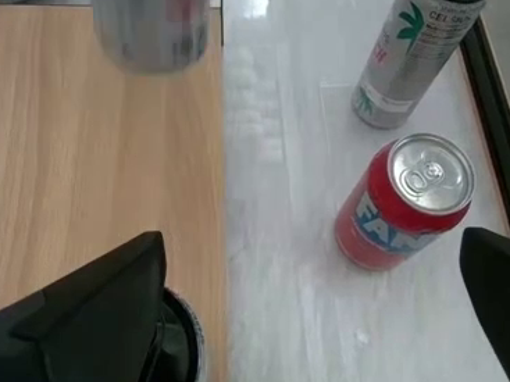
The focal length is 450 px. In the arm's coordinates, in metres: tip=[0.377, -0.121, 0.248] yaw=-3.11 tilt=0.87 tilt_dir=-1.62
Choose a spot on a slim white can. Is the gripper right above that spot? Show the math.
Slim white can: at (423, 35)
Where the gripper would land: (254, 372)
Error right in the picture: about 0.106 m
Error up in the picture: about 0.207 m
Picture right, in the arm's axes = (cos(yaw), sin(yaw)) = (cos(-3.11), sin(-3.11)) = (-1.000, -0.032)
Picture up, in the arm's axes = (-sin(yaw), cos(yaw)) = (0.032, -1.000)
Move = error right * picture right + error up * picture up = 0.106 * (-1.000, -0.032) + 0.207 * (0.032, -1.000) = (-0.099, -0.210) m
Target = tip + move = (0.377, -0.121) + (-0.099, -0.210) = (0.278, -0.331) m
Distance to move = sqrt((-0.099)^2 + (-0.210)^2) = 0.232 m
Lined up (within 0.02 m)? 0.232 >= 0.02, so no
